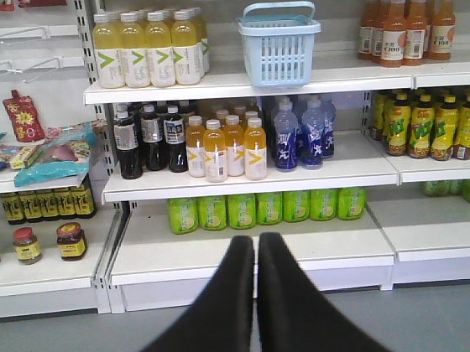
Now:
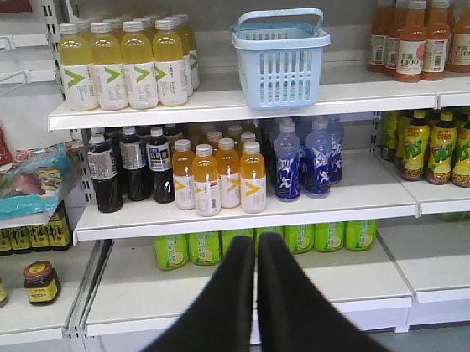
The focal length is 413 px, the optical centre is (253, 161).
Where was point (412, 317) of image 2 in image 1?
[395, 275]
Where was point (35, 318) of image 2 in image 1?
[67, 270]
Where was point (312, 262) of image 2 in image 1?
[308, 229]
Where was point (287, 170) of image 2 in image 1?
[285, 143]
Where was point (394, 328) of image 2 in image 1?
[379, 286]
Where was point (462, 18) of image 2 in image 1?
[440, 11]
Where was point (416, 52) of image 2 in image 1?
[397, 40]
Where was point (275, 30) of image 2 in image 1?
[275, 21]
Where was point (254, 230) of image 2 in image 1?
[256, 197]
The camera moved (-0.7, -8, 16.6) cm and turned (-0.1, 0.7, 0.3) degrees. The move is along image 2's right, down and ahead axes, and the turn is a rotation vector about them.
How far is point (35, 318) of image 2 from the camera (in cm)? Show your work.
Match in image 1: (67, 270)
Lens distortion: small
Without the rotation = (67, 270) rotated by (0.1, -0.7, -0.3) degrees = (62, 271)
Shift in y = 271 - 318 = -47 px
Pixels from centre = 271 - 161 = 110 px
Depth = (focal length × move down - pixels from centre × move ahead) / shift = (413 × (-8) - 110 × 16.6) / (-47) = (-3304 - 1826) / (-47) = -5130 / (-47) = 109.1 cm
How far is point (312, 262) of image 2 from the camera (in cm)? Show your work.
Match in image 1: (308, 229)
Lens distortion: small
Without the rotation = (308, 229) rotated by (0.1, -0.7, -0.3) degrees = (303, 228)
Shift in y = 228 - 262 = -34 px
Pixels from centre = 228 - 161 = 67 px
Depth = (focal length × move down - pixels from centre × move ahead) / shift = (413 × (-8) - 67 × 16.6) / (-34) = (-3304 - 1112.2) / (-34) = -4416.2 / (-34) = 129.9 cm
